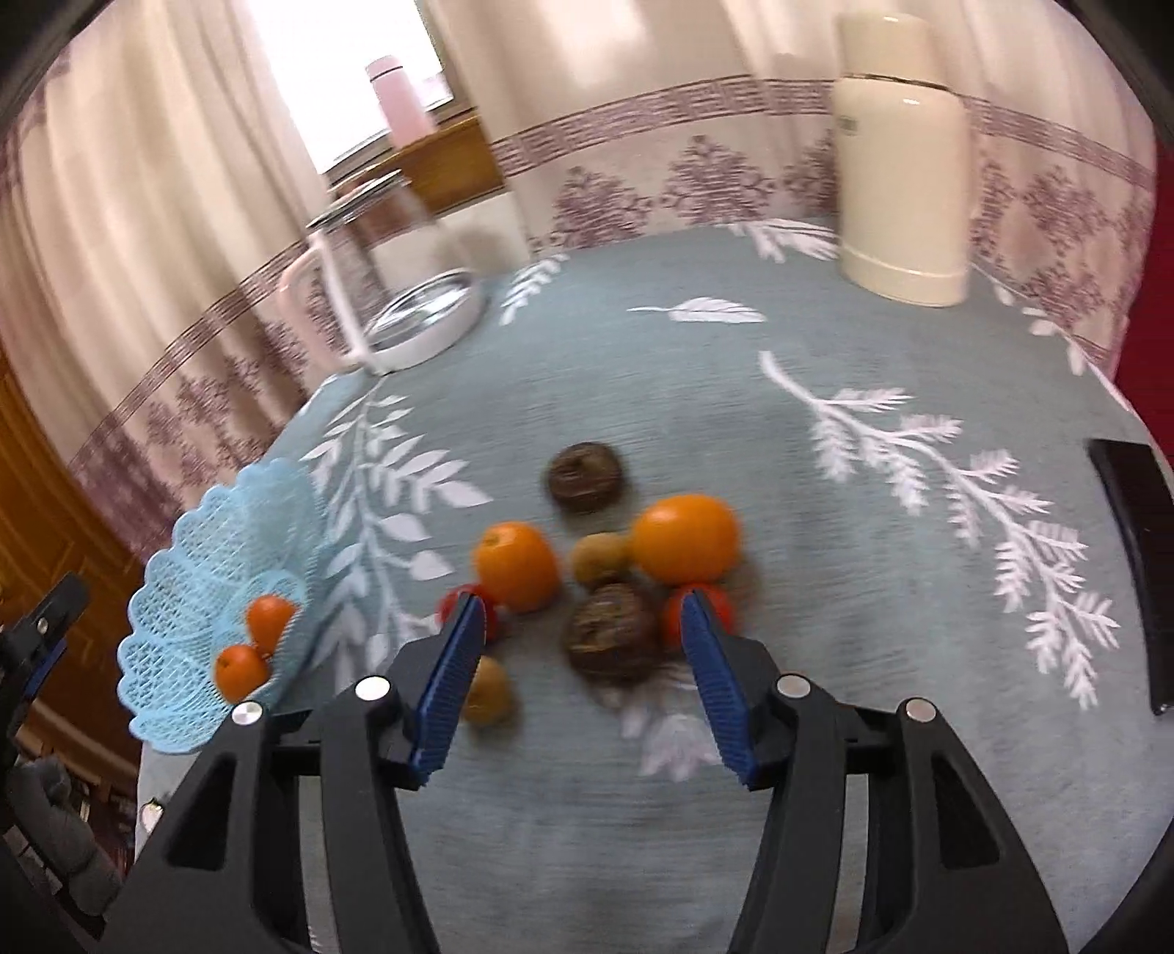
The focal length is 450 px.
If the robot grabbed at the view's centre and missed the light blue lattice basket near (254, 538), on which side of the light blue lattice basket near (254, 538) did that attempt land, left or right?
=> right
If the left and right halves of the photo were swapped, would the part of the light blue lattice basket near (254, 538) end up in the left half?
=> no
